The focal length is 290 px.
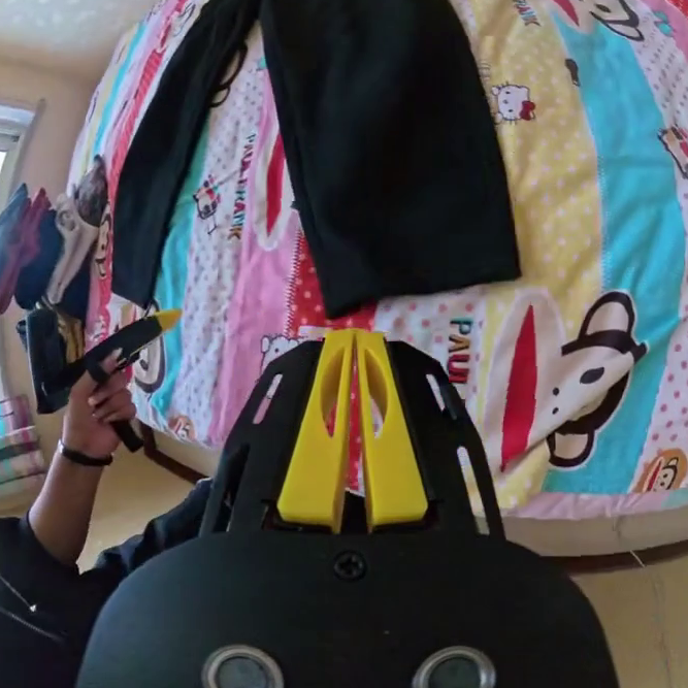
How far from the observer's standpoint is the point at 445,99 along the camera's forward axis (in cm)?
19.5

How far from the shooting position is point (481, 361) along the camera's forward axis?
0.211 meters

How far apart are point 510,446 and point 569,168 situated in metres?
0.233

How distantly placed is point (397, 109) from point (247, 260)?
0.738 feet

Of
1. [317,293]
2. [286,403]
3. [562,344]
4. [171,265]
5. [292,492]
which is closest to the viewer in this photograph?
[292,492]

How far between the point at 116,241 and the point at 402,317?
0.544 metres

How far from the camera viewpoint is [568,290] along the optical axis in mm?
179

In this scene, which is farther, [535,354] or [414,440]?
[535,354]

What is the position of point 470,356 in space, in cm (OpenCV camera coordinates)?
(10.0, 1.0, 21.4)

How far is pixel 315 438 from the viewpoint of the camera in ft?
0.246

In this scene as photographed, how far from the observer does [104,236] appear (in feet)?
1.586

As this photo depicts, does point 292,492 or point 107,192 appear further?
point 107,192

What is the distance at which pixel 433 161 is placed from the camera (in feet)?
0.699

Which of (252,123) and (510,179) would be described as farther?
(252,123)

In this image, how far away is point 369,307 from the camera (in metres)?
0.248

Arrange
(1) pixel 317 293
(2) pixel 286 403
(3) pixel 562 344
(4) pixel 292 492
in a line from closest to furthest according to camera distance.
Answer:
(4) pixel 292 492
(2) pixel 286 403
(3) pixel 562 344
(1) pixel 317 293

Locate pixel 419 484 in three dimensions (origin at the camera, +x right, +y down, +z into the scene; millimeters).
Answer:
(18, 34, 64)

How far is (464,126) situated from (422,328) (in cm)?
18.4

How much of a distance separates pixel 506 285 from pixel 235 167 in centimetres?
34.5

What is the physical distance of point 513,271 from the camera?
19.7cm

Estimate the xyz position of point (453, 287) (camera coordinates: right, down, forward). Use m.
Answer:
(0.087, -0.045, 0.218)

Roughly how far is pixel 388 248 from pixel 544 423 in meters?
0.192

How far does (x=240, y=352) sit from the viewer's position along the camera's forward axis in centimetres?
31.4
